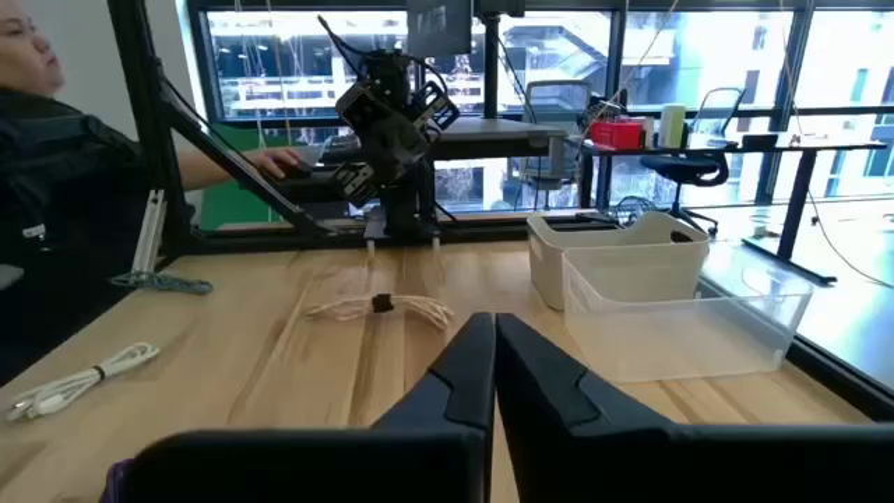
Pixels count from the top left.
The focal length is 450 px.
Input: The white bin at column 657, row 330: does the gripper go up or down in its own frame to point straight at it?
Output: down
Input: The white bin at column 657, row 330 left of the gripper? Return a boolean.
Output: false
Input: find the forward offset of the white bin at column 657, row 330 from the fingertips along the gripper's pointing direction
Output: about 9.4 inches
